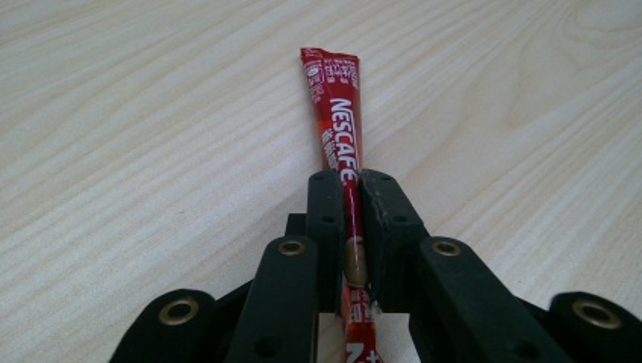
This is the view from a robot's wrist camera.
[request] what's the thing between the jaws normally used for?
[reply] It's normally used to make a single cup of instant coffee.
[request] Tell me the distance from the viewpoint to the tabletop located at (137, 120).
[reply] 13.6 cm
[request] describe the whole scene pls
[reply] A black gripper with brass-coloured rings at its joints reaches in from the bottom of the view, with its jaws on either side of a narrow red Nescafé packet. The packet points away from the camera, and the pale wood-grain surface around it is otherwise clear.
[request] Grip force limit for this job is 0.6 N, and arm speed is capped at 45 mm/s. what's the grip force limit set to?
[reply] The grip force limit is set to 0.6 N.
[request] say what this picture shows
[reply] A black two-jaw gripper is closed around a slim red Nescafé stick pack over a pale wood-grain surface.
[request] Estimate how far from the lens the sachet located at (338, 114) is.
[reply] 11.3 cm
